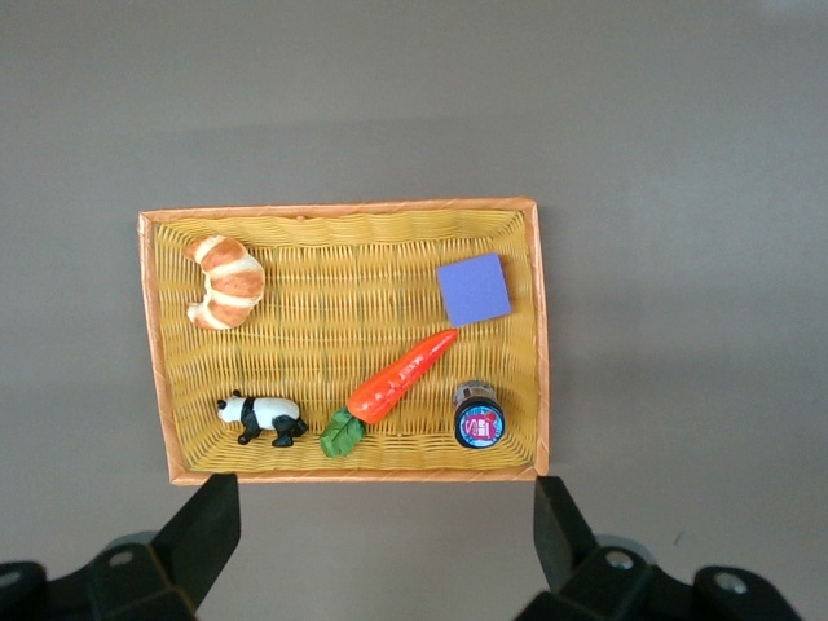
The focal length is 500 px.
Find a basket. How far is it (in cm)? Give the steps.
Position in the image: (352, 290)
Opposite edges: (150, 351), (546, 337)
Span in the image = √((546 - 150)² + (351 - 337)²) = 396 px
Physical span ≈ 39.8 cm
Distance = focal length × physical span / span in the image = 500 × 39.8 / 396 = 50.3 cm
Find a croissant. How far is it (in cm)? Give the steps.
Position in the image: (234, 283)
Opposite edges: (223, 236), (227, 327)
Span in the image = √((227 - 223)² + (327 - 236)²) = 91 px
Physical span ≈ 9.4 cm
Distance = focal length × physical span / span in the image = 500 × 9.4 / 91 = 51.6 cm
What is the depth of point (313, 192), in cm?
54.9
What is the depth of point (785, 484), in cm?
57.0
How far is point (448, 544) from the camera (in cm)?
58.9
